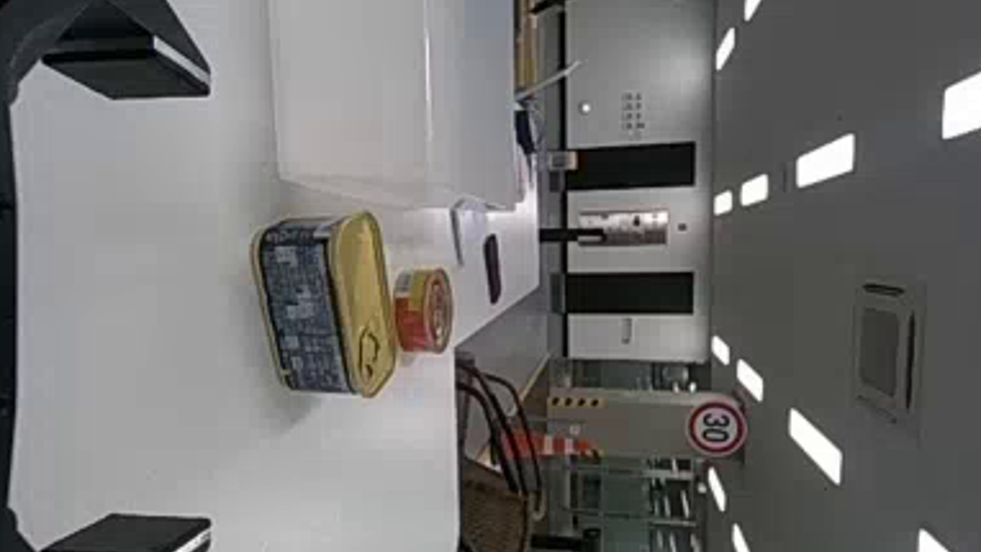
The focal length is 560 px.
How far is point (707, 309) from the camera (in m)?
10.731
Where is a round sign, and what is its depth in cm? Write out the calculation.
Pixel: (717, 422)
Edge pixels: (689, 430), (746, 430)
Apparent span = 746 − 689 = 57 px
Physical span ≈ 44.5 cm
Depth = focal length × physical span ÷ apparent span = 560 × 44.5 ÷ 57 = 437.2 cm
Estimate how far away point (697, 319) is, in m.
10.806
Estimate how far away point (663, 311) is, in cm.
1094.9
